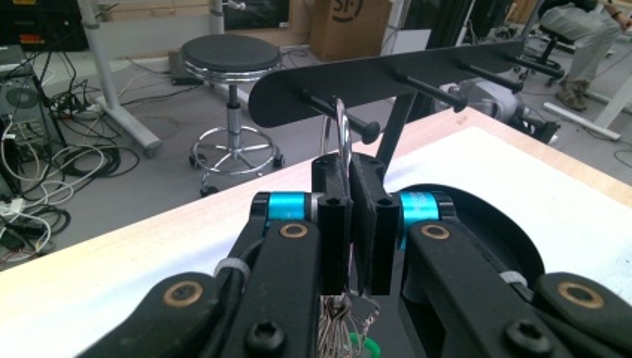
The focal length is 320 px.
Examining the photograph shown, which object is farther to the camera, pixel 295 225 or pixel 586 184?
pixel 586 184

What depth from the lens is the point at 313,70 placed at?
138 mm

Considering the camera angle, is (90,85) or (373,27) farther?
(373,27)

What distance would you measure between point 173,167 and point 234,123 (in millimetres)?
354

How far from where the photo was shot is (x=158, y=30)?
4.795ft

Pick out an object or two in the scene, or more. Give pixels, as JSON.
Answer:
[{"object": "thin silver metal key ring", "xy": [342, 127]}]

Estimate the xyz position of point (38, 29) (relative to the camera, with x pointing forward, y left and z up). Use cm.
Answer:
(189.3, 163.8, 88.3)

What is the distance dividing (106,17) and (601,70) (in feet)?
12.775

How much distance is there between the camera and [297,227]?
0.257 ft

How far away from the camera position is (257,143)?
1454mm

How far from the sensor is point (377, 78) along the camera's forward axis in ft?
0.552

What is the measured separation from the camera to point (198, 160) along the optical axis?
50.51 inches

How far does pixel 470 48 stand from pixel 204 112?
165.4cm

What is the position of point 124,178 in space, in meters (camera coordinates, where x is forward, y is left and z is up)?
(1.242, 0.741, 0.003)

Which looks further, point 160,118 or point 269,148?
point 160,118

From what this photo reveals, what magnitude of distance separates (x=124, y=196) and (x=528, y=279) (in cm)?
125.3

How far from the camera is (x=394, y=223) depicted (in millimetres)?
83

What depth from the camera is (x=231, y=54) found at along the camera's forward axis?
98.7 centimetres
